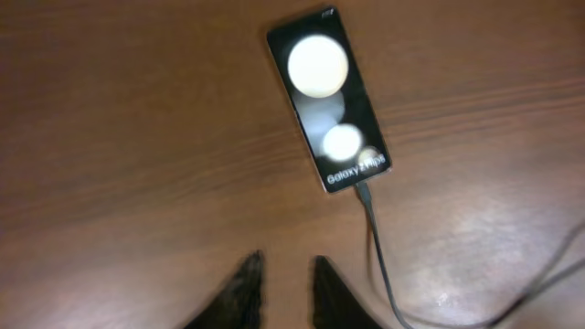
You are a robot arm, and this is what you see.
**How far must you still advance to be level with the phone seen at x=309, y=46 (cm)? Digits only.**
22.3

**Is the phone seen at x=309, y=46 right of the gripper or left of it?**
right

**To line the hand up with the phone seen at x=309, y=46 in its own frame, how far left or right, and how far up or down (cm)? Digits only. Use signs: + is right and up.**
1.5, 5.1

